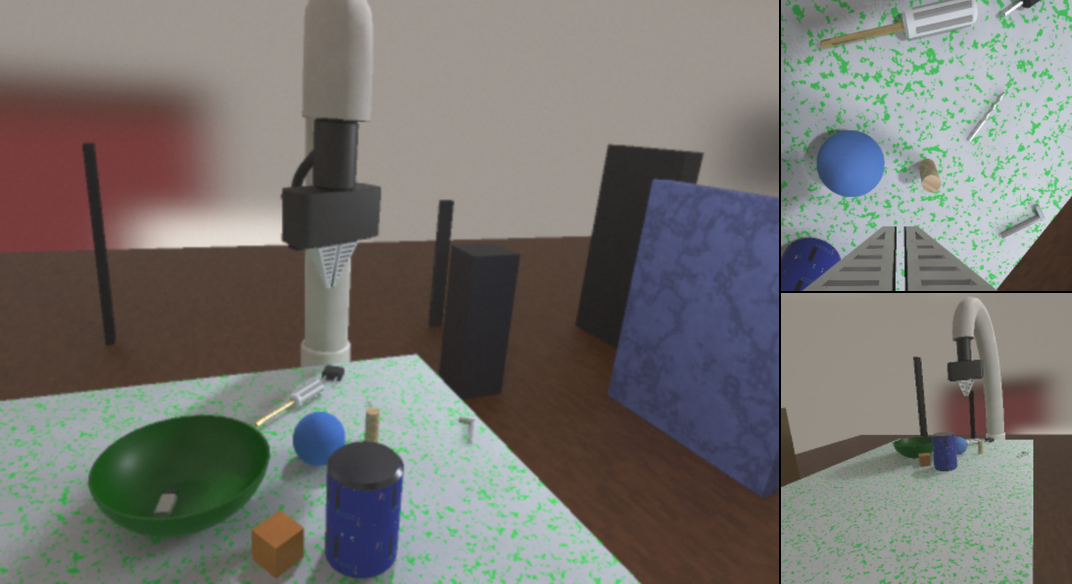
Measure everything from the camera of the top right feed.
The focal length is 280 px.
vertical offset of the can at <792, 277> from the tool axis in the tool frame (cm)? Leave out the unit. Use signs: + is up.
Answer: -15.1
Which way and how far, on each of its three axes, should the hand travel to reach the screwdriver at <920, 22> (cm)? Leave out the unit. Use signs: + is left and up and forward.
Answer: (-1.8, 8.1, 19.4)
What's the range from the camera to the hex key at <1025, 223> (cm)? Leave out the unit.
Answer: 35.5
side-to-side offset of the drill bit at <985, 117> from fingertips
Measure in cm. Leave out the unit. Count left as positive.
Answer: -8.9
